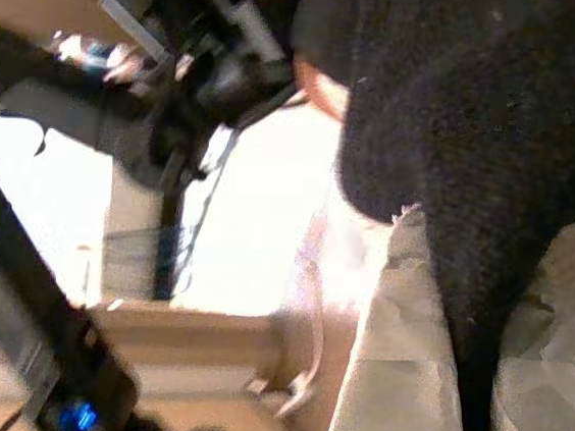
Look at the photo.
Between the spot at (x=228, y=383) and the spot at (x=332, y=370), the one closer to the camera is the spot at (x=332, y=370).
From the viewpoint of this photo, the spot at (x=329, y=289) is 1.39 meters away.
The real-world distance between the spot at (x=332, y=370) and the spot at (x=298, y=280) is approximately 0.32 meters.
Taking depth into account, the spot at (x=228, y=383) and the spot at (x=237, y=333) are 0.12 meters apart.
